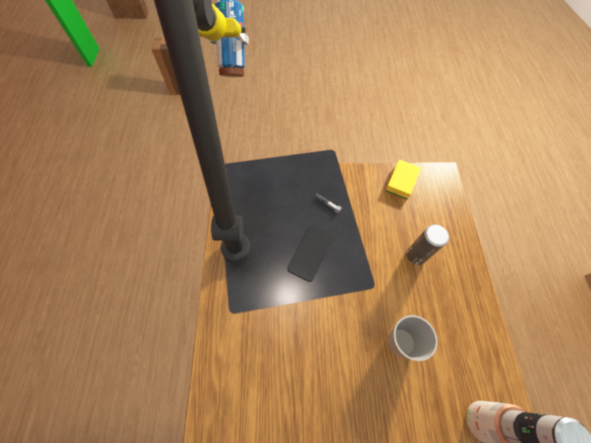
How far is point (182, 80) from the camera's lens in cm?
41.7

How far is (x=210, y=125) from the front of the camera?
18.79 inches

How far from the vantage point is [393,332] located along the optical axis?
2.129ft

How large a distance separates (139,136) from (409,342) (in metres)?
2.060

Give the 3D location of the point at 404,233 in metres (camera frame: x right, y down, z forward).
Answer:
(0.292, 0.033, 0.844)

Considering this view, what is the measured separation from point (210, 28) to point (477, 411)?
0.871 metres

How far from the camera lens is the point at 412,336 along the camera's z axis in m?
0.717

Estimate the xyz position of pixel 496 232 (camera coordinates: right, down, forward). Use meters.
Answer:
(1.154, 0.066, 1.814)

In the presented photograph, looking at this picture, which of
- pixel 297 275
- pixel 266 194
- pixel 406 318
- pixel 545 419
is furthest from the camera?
pixel 266 194

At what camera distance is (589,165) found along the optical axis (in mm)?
2047

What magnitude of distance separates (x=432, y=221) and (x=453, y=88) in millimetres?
1949

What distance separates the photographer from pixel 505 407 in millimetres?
571

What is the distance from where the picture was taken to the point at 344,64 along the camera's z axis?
2.445 metres

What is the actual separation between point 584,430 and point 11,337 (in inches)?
82.19

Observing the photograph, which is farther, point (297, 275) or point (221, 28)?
point (297, 275)

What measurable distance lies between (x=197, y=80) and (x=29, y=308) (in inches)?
70.09

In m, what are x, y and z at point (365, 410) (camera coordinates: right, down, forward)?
(0.146, 0.394, 0.659)

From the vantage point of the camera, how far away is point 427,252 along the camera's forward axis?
724 mm

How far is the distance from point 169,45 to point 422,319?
25.51 inches

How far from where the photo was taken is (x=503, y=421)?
0.550 meters

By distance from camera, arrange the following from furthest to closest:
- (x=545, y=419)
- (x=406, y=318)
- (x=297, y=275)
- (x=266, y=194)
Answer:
1. (x=266, y=194)
2. (x=297, y=275)
3. (x=406, y=318)
4. (x=545, y=419)

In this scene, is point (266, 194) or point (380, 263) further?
point (266, 194)
